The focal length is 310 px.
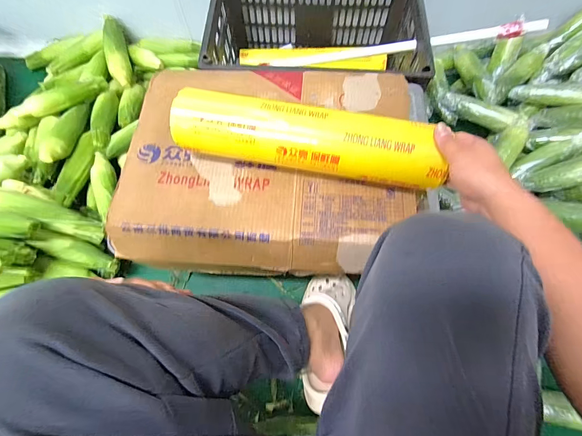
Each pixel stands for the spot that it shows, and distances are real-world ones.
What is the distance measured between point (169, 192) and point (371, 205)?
334 millimetres

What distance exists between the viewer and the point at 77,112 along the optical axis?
83.6cm

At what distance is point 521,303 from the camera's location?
0.776 ft

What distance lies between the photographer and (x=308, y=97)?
0.60 meters

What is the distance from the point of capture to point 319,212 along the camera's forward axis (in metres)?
0.50

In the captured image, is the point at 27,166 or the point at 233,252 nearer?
the point at 233,252

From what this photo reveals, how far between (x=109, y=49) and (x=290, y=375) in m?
1.01

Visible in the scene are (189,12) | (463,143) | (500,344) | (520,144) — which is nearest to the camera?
(500,344)

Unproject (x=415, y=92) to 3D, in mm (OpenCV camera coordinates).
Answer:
(244, -245, 610)

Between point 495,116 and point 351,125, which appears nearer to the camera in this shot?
point 351,125

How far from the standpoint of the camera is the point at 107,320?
27.0 cm

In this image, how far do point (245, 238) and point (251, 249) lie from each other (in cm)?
2.6

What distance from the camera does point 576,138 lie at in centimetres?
71.8

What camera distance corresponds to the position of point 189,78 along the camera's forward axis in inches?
23.50

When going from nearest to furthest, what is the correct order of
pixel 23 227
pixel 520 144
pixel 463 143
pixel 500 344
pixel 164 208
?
pixel 500 344 → pixel 463 143 → pixel 164 208 → pixel 23 227 → pixel 520 144

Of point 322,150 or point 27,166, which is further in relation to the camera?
point 27,166

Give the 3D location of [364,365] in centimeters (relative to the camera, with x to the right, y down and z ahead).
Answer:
(6.7, 13.5, 28.3)

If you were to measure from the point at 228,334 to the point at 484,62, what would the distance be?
3.468 feet

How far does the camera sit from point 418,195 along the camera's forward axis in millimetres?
527

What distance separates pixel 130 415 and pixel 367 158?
1.314 ft

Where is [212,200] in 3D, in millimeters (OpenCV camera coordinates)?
(-128, -29, 509)

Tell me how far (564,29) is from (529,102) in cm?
26.9

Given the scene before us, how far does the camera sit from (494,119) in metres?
0.79
